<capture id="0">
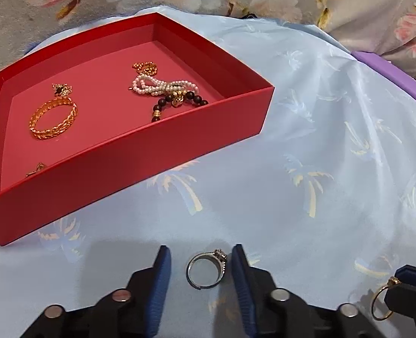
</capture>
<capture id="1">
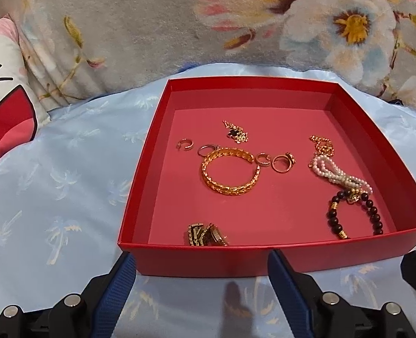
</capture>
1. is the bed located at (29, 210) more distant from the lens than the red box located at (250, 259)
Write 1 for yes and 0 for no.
1
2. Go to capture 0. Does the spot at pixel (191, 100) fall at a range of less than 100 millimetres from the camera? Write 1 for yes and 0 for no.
0
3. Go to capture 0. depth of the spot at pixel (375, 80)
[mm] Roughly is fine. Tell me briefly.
Close to 347 millimetres.
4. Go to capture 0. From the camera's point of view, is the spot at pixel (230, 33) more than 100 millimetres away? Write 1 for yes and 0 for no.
1
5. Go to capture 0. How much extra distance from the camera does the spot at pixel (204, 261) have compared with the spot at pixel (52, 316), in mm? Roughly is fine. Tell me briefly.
Something like 67 millimetres.
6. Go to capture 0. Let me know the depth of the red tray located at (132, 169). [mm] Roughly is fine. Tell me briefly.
About 145 millimetres from the camera.
